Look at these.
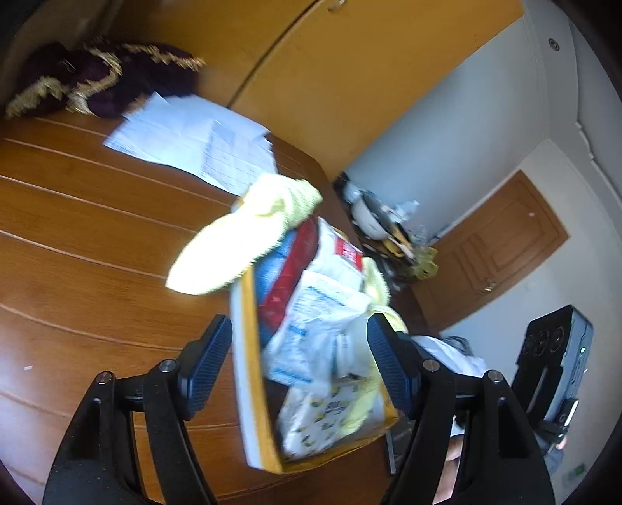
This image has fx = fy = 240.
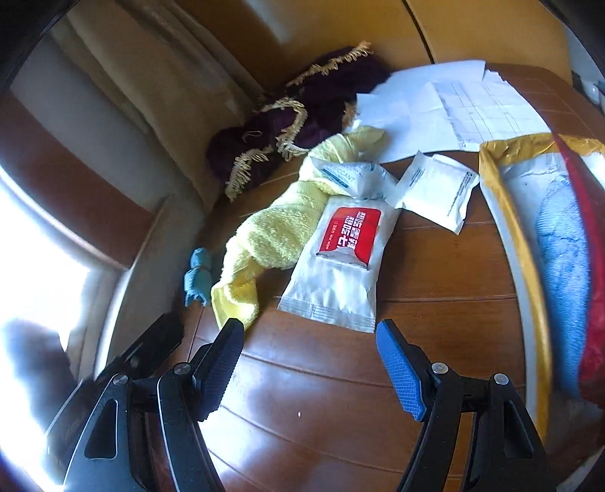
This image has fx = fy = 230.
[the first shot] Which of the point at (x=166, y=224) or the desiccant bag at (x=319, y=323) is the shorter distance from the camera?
the desiccant bag at (x=319, y=323)
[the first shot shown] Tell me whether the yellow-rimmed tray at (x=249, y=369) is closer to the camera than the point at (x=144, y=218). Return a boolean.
true
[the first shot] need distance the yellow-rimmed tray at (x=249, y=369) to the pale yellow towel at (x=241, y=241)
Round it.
4 inches
